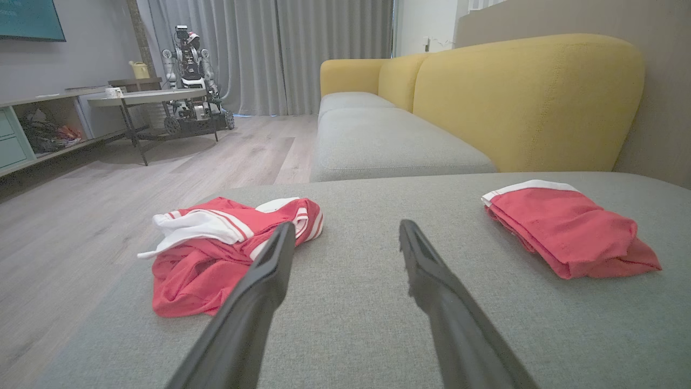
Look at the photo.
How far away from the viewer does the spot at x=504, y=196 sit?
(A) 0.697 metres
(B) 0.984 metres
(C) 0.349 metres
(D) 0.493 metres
(C) 0.349 metres
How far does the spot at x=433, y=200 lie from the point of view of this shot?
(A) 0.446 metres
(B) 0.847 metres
(A) 0.446 metres
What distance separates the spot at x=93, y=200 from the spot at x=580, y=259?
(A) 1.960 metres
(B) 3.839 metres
(A) 1.960 metres
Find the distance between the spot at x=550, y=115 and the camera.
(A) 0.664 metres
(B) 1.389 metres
(A) 0.664 metres
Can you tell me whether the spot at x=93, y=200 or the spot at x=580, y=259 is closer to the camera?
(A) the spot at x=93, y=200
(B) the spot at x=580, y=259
(B) the spot at x=580, y=259
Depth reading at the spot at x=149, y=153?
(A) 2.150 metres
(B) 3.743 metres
(A) 2.150 metres
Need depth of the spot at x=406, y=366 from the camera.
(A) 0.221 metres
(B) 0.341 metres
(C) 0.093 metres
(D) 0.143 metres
(A) 0.221 metres
